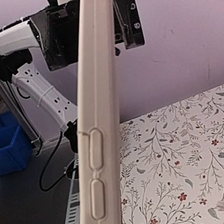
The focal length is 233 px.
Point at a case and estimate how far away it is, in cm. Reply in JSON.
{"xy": [99, 129], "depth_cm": 6.5}
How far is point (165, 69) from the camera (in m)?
0.724
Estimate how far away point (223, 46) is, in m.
0.674
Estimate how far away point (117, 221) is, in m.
0.061
